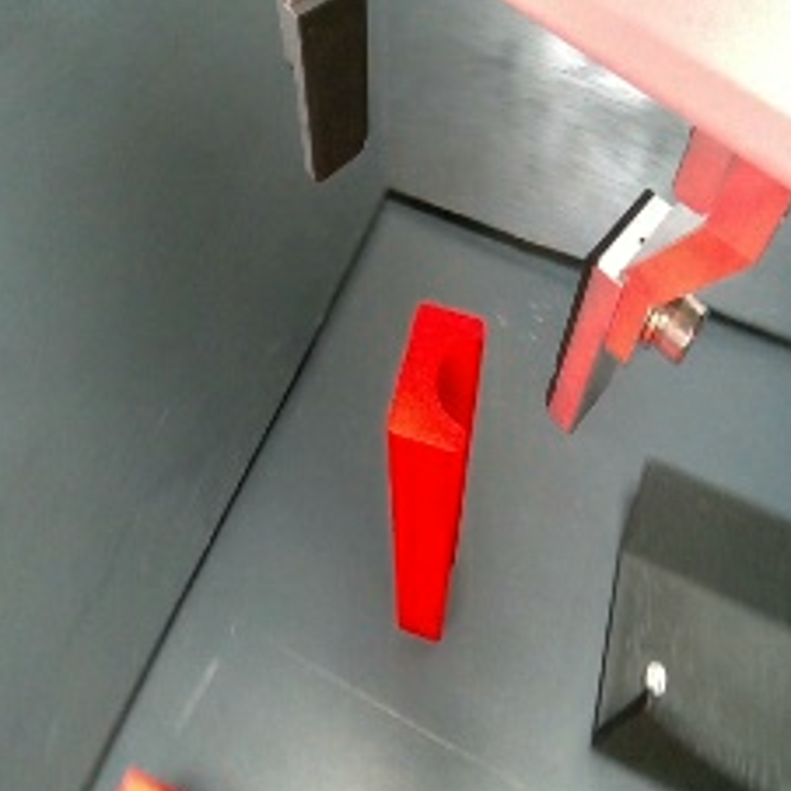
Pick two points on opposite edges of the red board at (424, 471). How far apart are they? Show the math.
True size ≈ 2.4 cm
Opposite edges: (390, 467), (463, 476)
Size in pixels = √((463 − 390)² + (476 − 467)²) = 74 px
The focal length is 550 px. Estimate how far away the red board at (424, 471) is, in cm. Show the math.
Distance from the camera = focal length × true size / size in pixels = 550 × 2.4 / 74 = 17.8 cm
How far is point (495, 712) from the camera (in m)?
0.265
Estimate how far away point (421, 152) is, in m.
0.407
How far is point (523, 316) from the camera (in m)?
0.373
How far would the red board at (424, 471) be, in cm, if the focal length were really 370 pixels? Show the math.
Distance from the camera = focal length × true size / size in pixels = 370 × 2.4 / 74 = 12.0 cm
